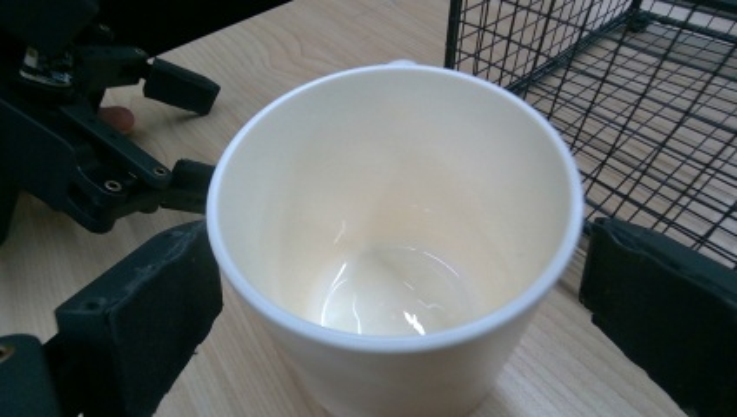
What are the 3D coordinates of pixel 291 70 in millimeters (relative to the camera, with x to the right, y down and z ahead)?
(-57, -102, 279)

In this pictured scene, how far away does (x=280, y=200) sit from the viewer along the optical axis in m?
0.117

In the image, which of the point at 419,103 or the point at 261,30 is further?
the point at 261,30

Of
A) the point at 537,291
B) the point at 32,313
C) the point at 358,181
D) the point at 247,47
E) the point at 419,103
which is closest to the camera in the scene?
the point at 537,291

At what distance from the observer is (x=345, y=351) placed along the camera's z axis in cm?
6.2

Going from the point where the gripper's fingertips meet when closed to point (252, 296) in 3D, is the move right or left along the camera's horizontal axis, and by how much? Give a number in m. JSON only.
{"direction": "left", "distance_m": 0.029}

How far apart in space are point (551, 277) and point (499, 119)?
50mm

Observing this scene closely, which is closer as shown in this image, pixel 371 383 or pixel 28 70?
pixel 371 383

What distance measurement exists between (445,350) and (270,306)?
1.21 inches

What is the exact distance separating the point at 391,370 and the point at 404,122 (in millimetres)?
78

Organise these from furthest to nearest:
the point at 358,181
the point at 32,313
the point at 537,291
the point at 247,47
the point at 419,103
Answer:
the point at 247,47
the point at 32,313
the point at 358,181
the point at 419,103
the point at 537,291

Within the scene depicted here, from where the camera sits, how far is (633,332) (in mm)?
73

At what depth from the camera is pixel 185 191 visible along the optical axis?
0.569ft

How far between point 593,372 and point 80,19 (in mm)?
231

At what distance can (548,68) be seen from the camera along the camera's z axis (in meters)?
0.248

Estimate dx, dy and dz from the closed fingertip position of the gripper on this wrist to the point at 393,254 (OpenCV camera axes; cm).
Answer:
(0.2, 1.3, 5.0)

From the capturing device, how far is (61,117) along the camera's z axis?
0.479 ft

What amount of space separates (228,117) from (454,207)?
18.0 centimetres

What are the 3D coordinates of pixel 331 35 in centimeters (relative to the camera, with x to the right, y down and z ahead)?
(-3.0, -14.0, 30.5)

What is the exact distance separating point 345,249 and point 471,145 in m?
0.068

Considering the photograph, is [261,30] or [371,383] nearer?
[371,383]

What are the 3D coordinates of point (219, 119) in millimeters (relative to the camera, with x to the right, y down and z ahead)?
(-99, -59, 251)

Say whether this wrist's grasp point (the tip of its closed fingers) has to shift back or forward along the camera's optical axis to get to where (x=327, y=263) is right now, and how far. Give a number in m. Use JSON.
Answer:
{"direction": "forward", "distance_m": 0.039}

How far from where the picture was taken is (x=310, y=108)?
0.111 metres

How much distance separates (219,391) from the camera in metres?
0.144

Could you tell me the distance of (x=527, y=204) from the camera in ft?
0.330

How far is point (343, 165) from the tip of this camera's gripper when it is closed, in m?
0.032
